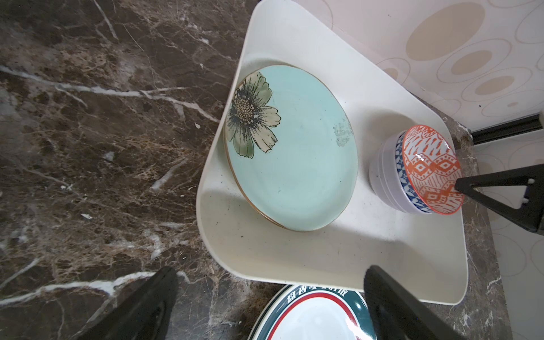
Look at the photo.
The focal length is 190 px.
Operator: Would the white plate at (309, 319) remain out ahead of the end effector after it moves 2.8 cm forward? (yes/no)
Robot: Yes.
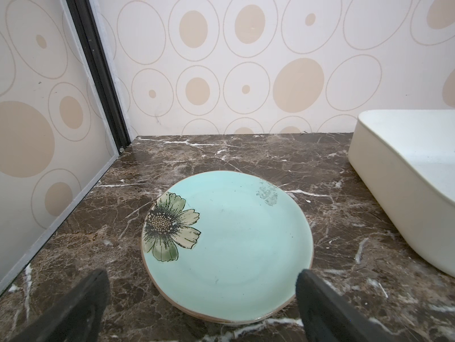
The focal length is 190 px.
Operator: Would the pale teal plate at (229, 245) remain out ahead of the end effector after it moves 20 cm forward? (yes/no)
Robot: No.
